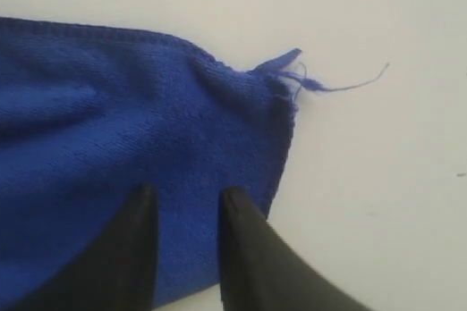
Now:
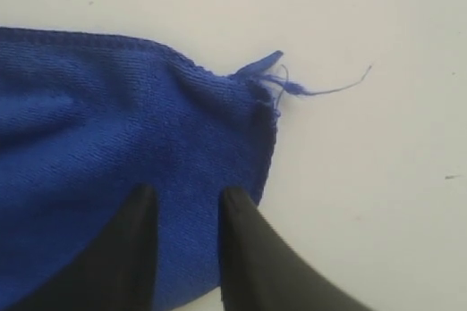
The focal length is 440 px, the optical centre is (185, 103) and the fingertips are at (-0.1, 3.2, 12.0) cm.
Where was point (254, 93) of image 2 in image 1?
[272, 88]
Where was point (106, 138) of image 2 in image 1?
[127, 128]
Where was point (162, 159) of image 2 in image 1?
[181, 150]
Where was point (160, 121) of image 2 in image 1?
[181, 113]
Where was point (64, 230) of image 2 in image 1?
[85, 216]
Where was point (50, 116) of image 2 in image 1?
[73, 106]
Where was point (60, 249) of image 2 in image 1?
[80, 235]
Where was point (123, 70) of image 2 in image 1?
[145, 63]
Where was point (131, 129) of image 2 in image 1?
[152, 119]
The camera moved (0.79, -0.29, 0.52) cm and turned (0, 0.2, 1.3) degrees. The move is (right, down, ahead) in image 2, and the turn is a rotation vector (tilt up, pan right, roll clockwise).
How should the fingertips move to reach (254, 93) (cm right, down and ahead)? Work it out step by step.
Same point in image 1: (272, 88)
Lens distortion: small
Corrected for the turn = (272, 88) rotated by (0, -0.2, -1.3) degrees = (270, 86)
Parallax in x = 270 - 254 = 16 px
Pixels from centre = 270 - 185 = 85 px
Depth = (focal length * move right - pixels from centre * move ahead) / parallax = (440 * 0.79 - 85 * 0.52) / 16 = (347.6 - 44.2) / 16 = 303.4 / 16 = 19.0 cm
Right of the camera = (x - centre x) * depth / focal length = (254 - 185) * 19.0 / 440 = 3.0 cm
Down from the camera = (y - centre y) * depth / focal length = (93 - 103) * 19.0 / 440 = -0.4 cm
Offset = (right, down, depth) - fingertips = (3.0, -0.4, 19.0) - (-0.1, 3.2, 12.0) = (3.1, -3.6, 7.0) cm
Between the fingers? no
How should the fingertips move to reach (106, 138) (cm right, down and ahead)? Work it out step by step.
Same point in image 1: (127, 128)
Lens distortion: small
Corrected for the turn = (127, 128) rotated by (0, -0.2, -1.3) degrees = (126, 129)
Parallax in x = 126 - 106 = 20 px
Pixels from centre = 126 - 185 = -59 px
Depth = (focal length * move right - pixels from centre * move ahead) / parallax = (440 * 0.79 - (-59) * 0.52) / 20 = (347.6 - (-30.68)) / 20 = 378.28 / 20 = 18.9 cm
Right of the camera = (x - centre x) * depth / focal length = (106 - 185) * 18.9 / 440 = -3.4 cm
Down from the camera = (y - centre y) * depth / focal length = (138 - 103) * 18.9 / 440 = 1.5 cm
Offset = (right, down, depth) - fingertips = (-3.4, 1.5, 18.9) - (-0.1, 3.2, 12.0) = (-3.3, -1.7, 6.9) cm
Between the fingers? no
